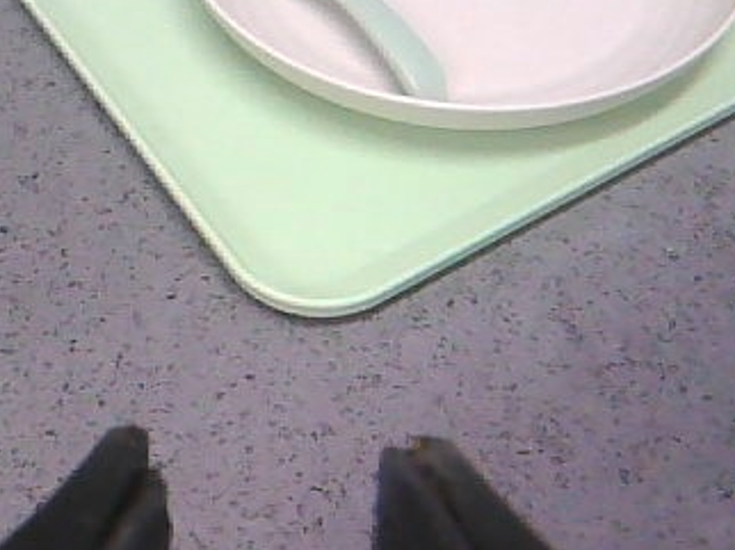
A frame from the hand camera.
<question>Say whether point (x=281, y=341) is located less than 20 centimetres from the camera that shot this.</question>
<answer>no</answer>
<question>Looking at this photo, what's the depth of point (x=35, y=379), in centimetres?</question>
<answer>~33.3 centimetres</answer>
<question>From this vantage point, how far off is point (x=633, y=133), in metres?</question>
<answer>~0.406 metres</answer>
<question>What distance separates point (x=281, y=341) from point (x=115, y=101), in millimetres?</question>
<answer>~114 millimetres</answer>
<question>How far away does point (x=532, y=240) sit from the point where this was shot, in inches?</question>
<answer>~14.9 inches</answer>
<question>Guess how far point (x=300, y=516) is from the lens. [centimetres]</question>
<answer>~31.2 centimetres</answer>
